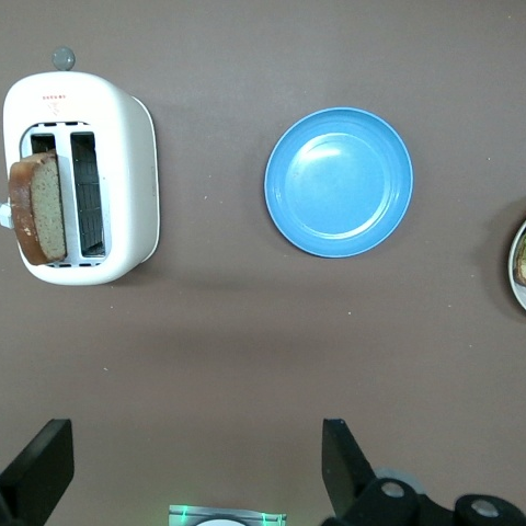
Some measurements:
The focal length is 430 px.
Q1. Which way does the bread slice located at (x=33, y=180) need to move relative to the camera to reach the blue plate located at (x=338, y=183), farther or closer?
A1. farther

Q2. Looking at this image, is the blue plate located at (x=338, y=183) narrow enough for a gripper whose fingers open to 0.4 meters?
A2. yes

Q3. Please say whether the blue plate located at (x=338, y=183) appears left or right of the toaster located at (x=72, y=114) in the photo.
A3. right

Q4. which direction does the bread slice need to be dragged to reach the blue plate located at (x=338, y=183), right or left?
A4. right

